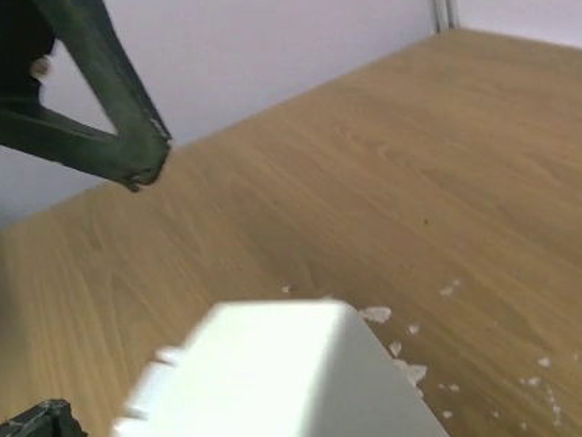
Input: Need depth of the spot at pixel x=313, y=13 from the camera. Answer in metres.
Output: About 0.773 m.
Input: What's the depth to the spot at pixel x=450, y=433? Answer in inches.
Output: About 11.0 in.
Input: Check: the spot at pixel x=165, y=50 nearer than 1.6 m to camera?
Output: Yep.
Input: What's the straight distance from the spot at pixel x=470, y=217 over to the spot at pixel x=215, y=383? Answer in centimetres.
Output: About 37.5 cm.
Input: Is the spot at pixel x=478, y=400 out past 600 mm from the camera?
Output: Nope.
